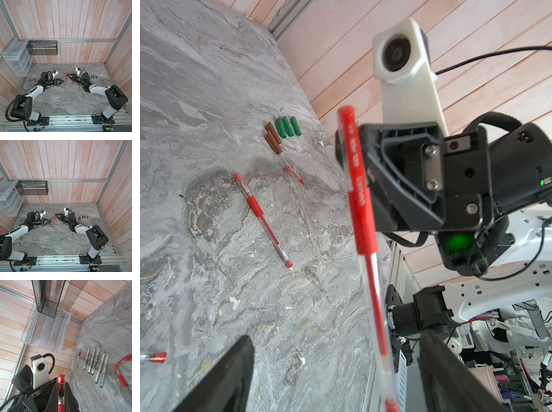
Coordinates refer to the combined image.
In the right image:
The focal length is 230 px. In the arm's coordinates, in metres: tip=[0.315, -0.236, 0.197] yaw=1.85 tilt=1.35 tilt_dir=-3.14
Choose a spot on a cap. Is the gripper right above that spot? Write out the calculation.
Cap: pixel (350, 143)
Spot straight below the gripper: (150, 395)
Error right in the picture ~ -0.032 m (measured parallel to the ground, though from here the point appears right of the landing spot)
Error up in the picture ~ 0.062 m
Picture right, in the arm's axes = (cos(yaw), sin(yaw)) = (cos(1.85), sin(1.85)) = (-0.276, 0.961)
Picture up, in the arm's axes = (-sin(yaw), cos(yaw)) = (-0.961, -0.276)
Move = error right * picture right + error up * picture up = -0.032 * (-0.276, 0.961) + 0.062 * (-0.961, -0.276) = (-0.051, -0.048) m
Goal = tip + move = (0.315, -0.236) + (-0.051, -0.048) = (0.264, -0.284) m
Distance to move = sqrt((-0.051)**2 + (-0.048)**2) = 0.070 m
Lined up (within 0.02 m)? 0.070 >= 0.02, so no
